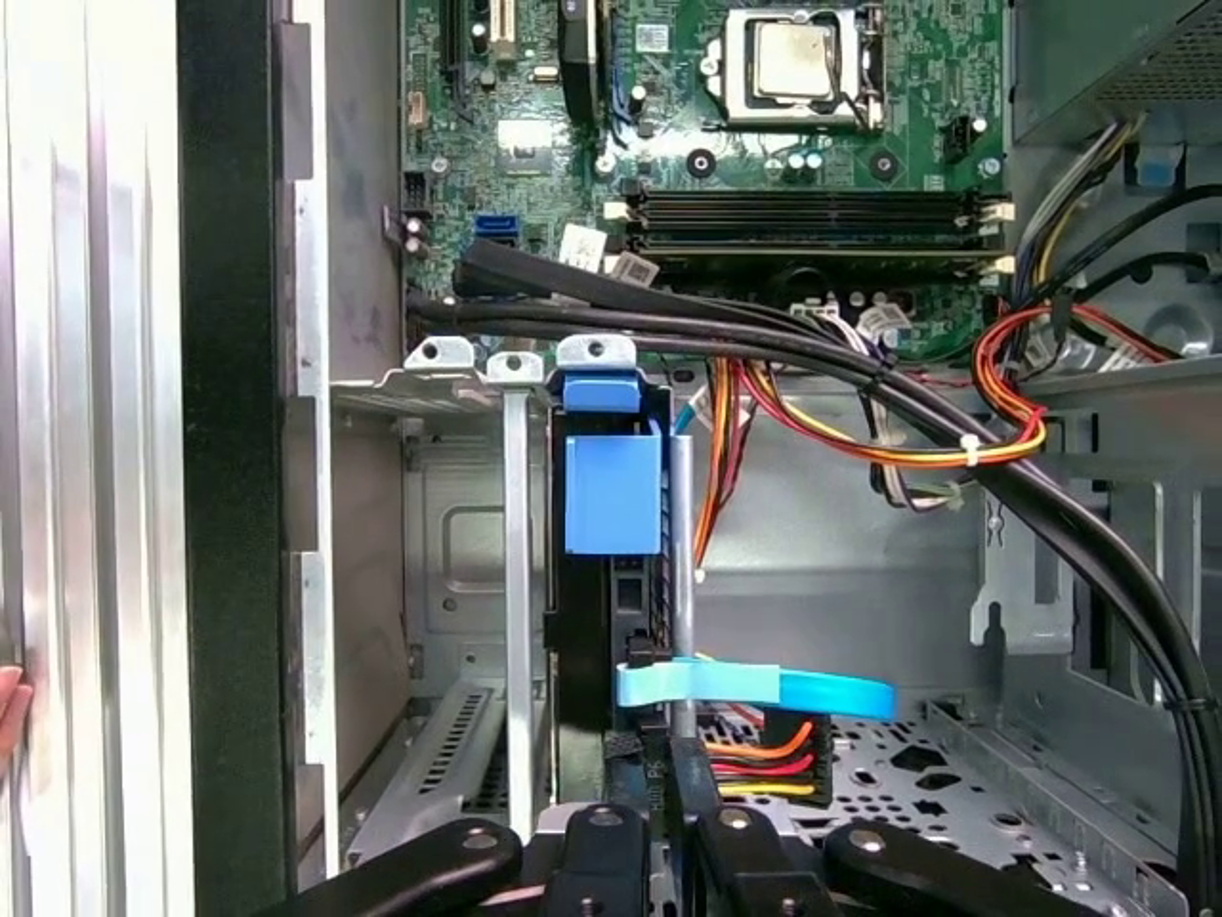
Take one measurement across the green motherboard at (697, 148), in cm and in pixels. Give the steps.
Actual size ≈ 24.4 cm
Endpoints: (403, 148), (1003, 148)
Size in pixels = 1003 − 403 = 600 px
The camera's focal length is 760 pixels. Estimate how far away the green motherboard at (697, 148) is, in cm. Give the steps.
Depth = focal length × actual size / size in pixels = 760 × 24.4 / 600 = 30.9 cm
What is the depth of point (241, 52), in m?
0.146
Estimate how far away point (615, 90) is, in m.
0.293
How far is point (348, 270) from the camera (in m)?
0.240
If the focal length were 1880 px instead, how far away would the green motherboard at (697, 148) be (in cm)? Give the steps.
Depth = focal length × actual size / size in pixels = 1880 × 24.4 / 600 = 76.5 cm
